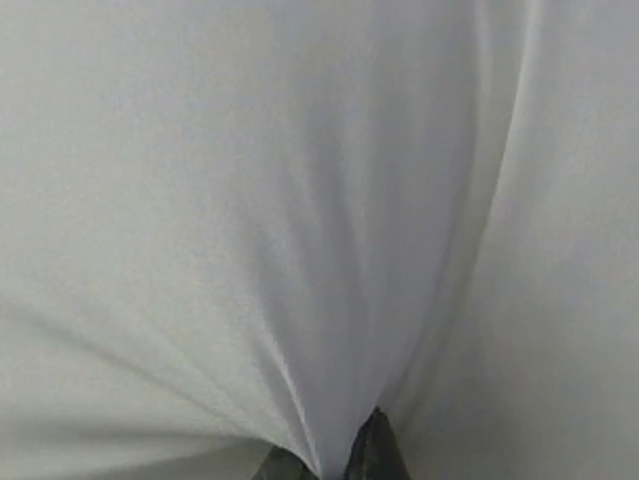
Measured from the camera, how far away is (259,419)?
0.136 m

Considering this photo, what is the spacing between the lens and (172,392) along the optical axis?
14.9 centimetres

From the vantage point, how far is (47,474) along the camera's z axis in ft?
0.539

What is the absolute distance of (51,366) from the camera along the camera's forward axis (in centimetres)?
16.2

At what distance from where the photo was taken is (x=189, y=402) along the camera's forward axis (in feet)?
0.483

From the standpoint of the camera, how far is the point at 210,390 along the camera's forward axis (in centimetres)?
14.2
